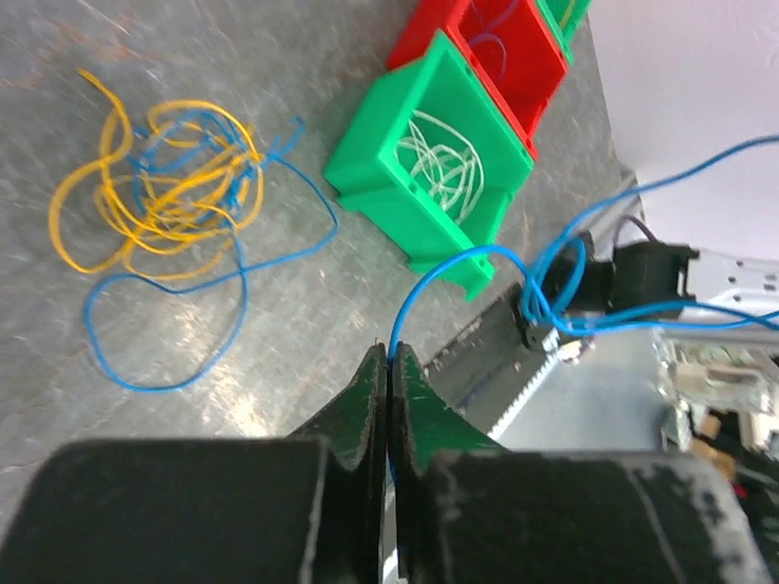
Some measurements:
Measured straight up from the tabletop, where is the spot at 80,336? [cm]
Roughly 0.0 centimeters
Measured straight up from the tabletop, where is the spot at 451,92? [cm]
Roughly 6.1 centimeters
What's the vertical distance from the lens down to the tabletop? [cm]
Roughly 30.1 centimeters
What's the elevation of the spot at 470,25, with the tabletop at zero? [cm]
Roughly 2.6 centimeters
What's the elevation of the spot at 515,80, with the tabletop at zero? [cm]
Roughly 3.0 centimeters
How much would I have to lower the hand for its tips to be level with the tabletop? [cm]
Roughly 19.0 centimeters
